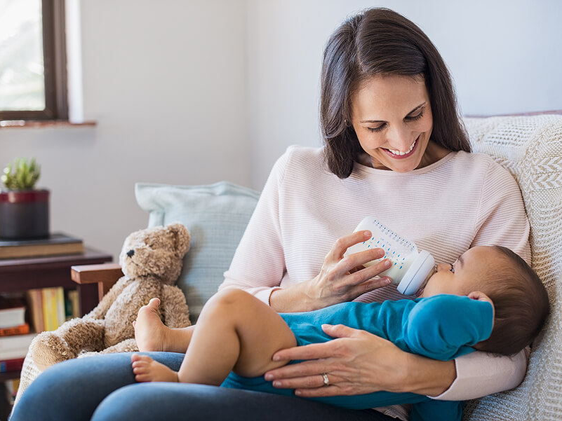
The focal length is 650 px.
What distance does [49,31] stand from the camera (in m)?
2.72

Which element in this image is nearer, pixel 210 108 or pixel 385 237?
pixel 385 237

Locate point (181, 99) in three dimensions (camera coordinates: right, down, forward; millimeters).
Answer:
(-432, -481, 2818)

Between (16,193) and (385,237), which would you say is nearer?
(385,237)

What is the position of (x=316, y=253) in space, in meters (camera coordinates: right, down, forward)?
(0.07, 0.09, 1.35)

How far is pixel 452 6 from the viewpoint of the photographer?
173 centimetres

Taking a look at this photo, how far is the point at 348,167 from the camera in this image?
1.41 meters

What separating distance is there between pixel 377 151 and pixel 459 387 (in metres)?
0.52

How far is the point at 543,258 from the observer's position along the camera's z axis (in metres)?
1.17

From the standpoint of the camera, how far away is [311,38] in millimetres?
2344

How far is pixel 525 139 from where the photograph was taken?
4.27 feet

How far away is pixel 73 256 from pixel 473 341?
1.59m

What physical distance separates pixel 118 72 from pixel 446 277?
196 cm

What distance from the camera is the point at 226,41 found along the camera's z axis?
2.89 metres

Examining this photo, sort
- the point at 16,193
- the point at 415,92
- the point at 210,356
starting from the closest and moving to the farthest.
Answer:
the point at 210,356, the point at 415,92, the point at 16,193

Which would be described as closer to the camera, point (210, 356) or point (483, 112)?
point (210, 356)

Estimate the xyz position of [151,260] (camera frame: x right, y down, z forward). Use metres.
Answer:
(-0.33, 0.13, 1.67)

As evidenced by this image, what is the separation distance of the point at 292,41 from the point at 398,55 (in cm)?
129

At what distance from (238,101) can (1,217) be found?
1.14 metres

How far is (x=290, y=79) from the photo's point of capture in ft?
8.22

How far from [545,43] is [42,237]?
1769mm

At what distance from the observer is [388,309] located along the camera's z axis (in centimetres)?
113

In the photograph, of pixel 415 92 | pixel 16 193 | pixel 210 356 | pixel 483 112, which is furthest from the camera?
pixel 16 193
